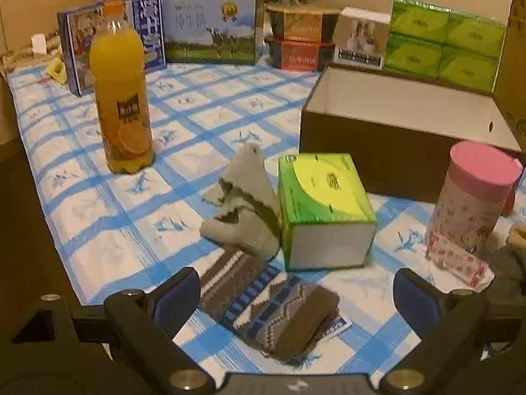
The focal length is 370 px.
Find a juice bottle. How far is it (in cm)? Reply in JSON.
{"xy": [115, 51], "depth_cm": 46.7}
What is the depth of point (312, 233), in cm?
39.2
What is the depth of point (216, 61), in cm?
99.9
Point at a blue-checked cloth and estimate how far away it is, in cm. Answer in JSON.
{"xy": [121, 232], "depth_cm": 45.2}
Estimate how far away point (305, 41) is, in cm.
94.2
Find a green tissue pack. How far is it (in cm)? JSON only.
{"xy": [325, 206], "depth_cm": 40.1}
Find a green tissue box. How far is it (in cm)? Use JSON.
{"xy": [410, 55], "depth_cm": 78.8}
